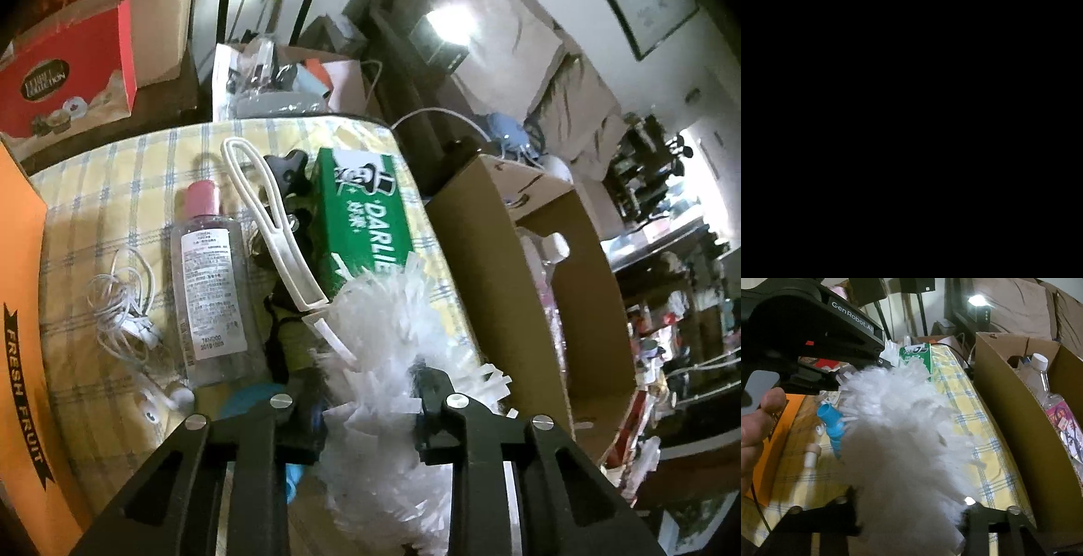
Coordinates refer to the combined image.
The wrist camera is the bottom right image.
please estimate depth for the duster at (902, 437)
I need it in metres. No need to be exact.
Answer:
0.09m
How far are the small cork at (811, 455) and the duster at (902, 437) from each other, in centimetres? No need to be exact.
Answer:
16cm
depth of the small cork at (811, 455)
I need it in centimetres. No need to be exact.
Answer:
18cm
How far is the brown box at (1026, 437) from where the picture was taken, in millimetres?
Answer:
145mm
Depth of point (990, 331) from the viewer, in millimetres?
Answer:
471mm
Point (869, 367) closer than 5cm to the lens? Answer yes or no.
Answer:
no
